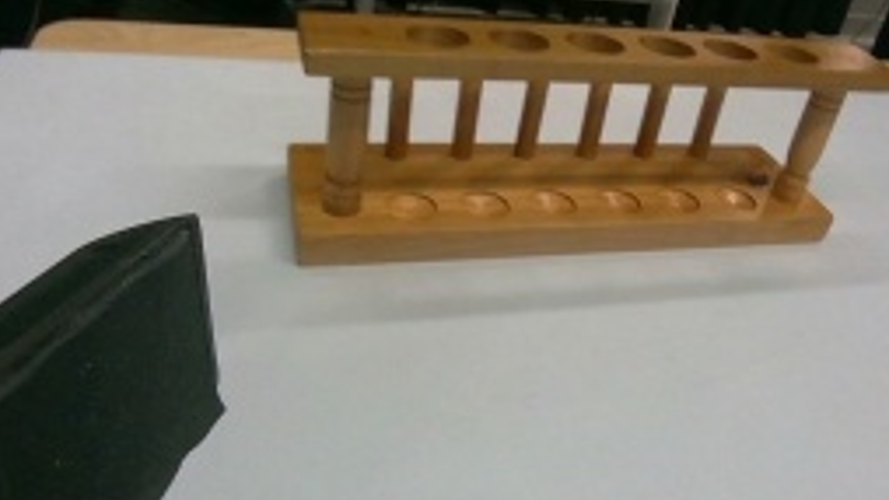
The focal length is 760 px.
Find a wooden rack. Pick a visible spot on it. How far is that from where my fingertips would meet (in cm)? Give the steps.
Where the fingertips would meet: pixel (581, 261), depth ≈ 11.2 cm
Wooden rack: pixel (400, 201), depth ≈ 30.0 cm
Forward = object depth - fingertip depth = 30.0 - 11.2 = 18.8 cm
Right of the fingertips ≈ -5.3 cm
Down from the fingertips ≈ -1.3 cm
Total distance = √(forward² + right² + down²) = √(18.8² + (-5.3)² + (-1.3)²) = 19.6 cm
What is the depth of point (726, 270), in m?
0.323
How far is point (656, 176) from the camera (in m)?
0.351
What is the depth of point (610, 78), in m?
0.275
